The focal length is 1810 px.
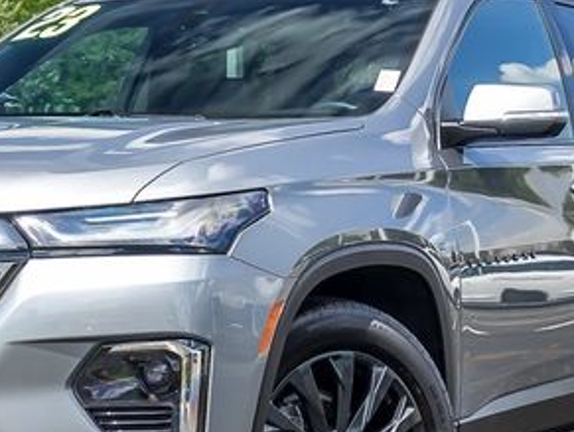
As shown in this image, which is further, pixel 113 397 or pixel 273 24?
pixel 273 24

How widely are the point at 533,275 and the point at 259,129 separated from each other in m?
1.16

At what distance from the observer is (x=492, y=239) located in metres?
5.22

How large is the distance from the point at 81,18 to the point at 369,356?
1909 mm

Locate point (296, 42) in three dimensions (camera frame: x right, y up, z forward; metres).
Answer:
(0.03, 0.51, 5.39)

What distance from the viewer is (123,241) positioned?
4.10m

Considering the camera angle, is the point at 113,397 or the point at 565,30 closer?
the point at 113,397

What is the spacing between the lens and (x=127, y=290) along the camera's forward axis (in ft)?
13.3

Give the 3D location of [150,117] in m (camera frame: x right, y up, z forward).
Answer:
(-0.38, 0.28, 5.07)

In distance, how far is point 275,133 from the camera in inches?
182

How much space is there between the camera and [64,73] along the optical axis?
5687mm

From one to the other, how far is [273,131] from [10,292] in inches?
36.9

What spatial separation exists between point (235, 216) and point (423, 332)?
38.5 inches

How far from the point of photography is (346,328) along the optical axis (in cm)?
456

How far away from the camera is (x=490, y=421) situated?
524cm

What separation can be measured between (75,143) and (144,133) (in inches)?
8.6

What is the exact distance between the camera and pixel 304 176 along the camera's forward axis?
4538 millimetres

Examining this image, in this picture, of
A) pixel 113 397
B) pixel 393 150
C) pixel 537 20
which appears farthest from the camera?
pixel 537 20

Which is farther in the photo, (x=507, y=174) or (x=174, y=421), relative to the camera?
(x=507, y=174)

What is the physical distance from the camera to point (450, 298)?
16.4 ft

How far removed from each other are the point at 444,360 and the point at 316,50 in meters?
1.01

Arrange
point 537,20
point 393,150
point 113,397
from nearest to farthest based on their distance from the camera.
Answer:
point 113,397 < point 393,150 < point 537,20

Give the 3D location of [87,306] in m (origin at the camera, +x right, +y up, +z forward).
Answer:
(-0.44, -0.20, 4.03)
